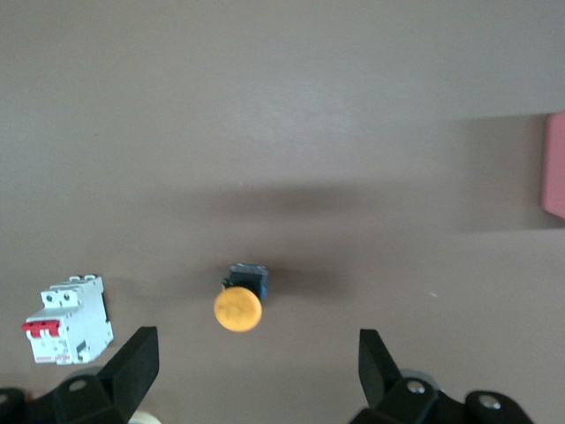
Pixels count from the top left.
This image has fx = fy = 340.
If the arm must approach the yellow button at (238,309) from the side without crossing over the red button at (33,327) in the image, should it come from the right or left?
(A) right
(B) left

A

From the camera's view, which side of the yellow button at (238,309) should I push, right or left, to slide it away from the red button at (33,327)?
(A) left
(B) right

A

